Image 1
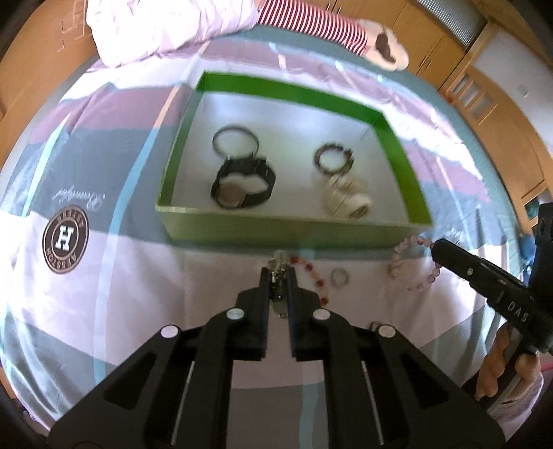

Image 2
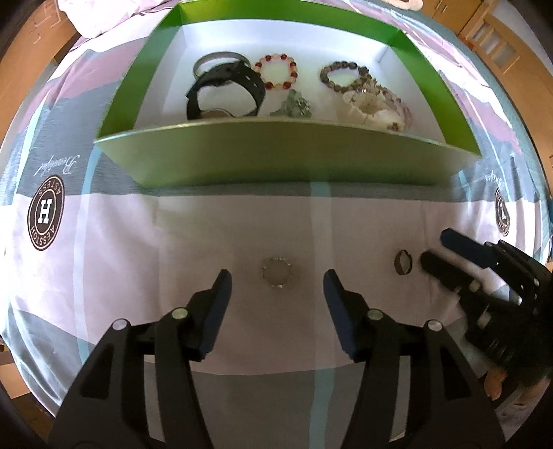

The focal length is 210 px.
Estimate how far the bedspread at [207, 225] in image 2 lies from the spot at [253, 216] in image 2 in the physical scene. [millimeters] The spot at [253, 216] in image 2 and the bedspread at [207, 225] in image 2 sit about 34mm from each other.
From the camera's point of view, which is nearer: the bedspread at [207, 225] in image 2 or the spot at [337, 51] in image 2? Of the bedspread at [207, 225] in image 2 and the spot at [337, 51] in image 2, the one in front from the camera's view is the bedspread at [207, 225] in image 2.
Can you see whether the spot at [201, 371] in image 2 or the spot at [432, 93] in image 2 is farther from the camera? Depth comparison of the spot at [201, 371] in image 2 and the spot at [432, 93] in image 2: the farther is the spot at [432, 93] in image 2.
